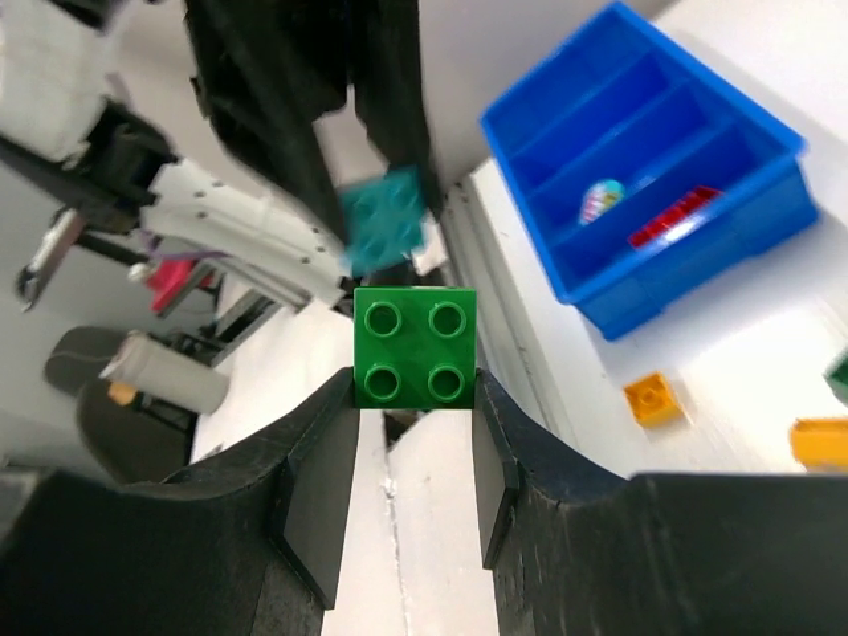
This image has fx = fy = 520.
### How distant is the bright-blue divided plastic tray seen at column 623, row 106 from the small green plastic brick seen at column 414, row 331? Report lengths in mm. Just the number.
542

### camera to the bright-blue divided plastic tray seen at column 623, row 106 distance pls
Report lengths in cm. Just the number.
57.0

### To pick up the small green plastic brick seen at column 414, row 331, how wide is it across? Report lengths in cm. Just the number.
3.0

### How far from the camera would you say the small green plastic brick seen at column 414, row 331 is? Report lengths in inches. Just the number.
5.1

